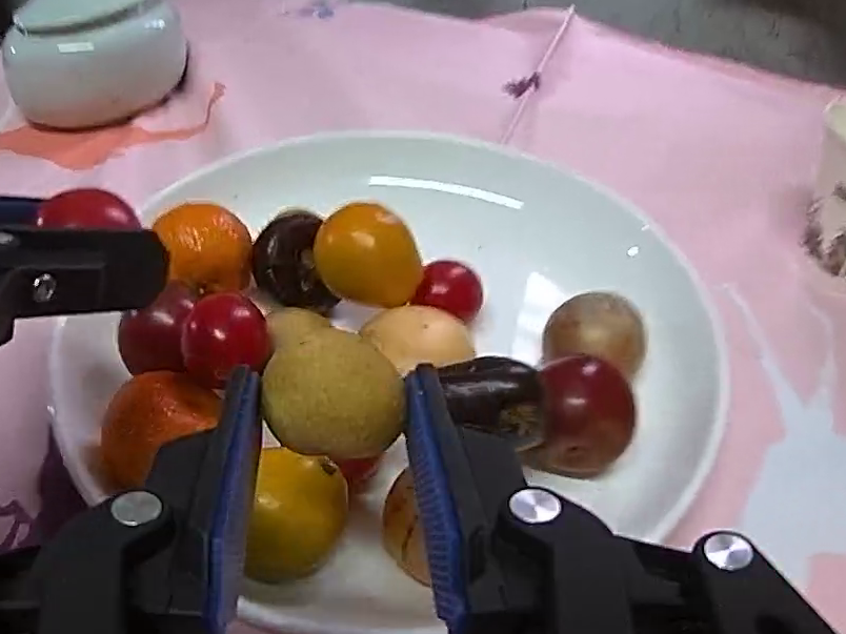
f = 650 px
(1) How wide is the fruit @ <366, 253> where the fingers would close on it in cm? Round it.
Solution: 4 centimeters.
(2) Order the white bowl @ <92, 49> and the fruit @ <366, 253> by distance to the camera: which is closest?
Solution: The fruit.
